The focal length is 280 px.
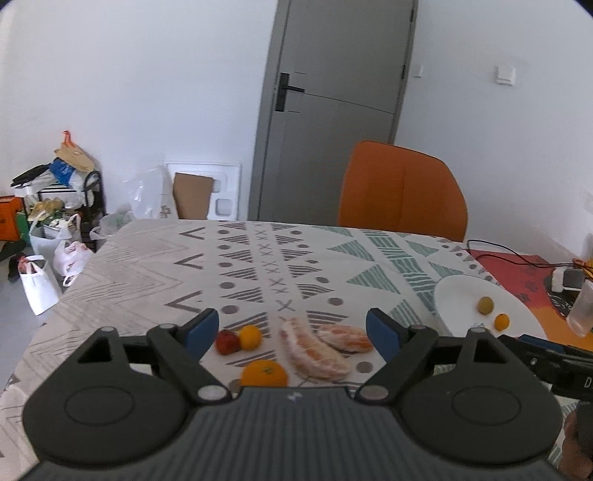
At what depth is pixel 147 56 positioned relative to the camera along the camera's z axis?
3.684 ft

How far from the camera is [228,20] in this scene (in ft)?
3.66

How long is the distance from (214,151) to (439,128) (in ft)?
4.15

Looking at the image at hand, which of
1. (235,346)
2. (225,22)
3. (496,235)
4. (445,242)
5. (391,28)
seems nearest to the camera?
(235,346)

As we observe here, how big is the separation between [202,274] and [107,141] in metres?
1.57

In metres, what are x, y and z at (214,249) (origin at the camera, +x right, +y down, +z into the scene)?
(-0.117, 0.003, 0.395)

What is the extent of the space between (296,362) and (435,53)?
5.540 ft

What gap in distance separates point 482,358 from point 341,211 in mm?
636

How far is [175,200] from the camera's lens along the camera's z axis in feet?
5.04

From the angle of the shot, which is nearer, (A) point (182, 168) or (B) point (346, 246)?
(B) point (346, 246)

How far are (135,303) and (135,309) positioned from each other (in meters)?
0.01

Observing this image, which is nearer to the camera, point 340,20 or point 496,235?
point 496,235

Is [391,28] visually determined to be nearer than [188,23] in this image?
No

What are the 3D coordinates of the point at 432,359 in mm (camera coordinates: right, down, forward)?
(49, 40, 83)

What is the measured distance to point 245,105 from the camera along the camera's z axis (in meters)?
1.40

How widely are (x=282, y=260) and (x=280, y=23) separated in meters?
1.49

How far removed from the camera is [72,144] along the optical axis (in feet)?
4.03

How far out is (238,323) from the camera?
0.28 metres

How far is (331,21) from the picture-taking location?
1.19 metres

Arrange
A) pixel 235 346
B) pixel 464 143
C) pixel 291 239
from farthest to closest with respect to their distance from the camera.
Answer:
pixel 464 143 > pixel 291 239 > pixel 235 346

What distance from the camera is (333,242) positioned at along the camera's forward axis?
46.5 centimetres

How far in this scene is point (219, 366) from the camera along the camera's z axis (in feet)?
0.74

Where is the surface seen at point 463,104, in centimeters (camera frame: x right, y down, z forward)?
(80.5, -68.1, 99.9)
